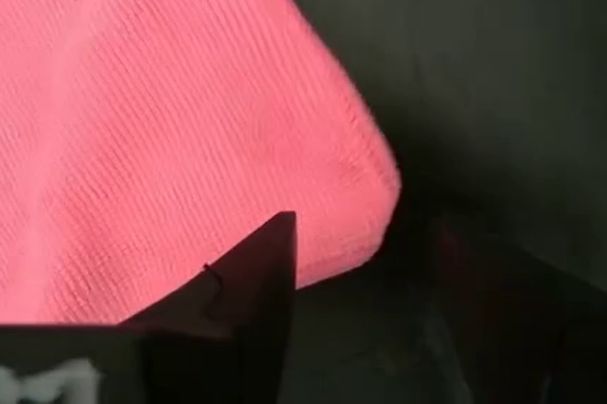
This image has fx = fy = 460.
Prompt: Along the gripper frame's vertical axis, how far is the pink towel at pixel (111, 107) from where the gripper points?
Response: up: 0.8 in

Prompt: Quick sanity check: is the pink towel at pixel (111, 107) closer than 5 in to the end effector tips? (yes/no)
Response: yes

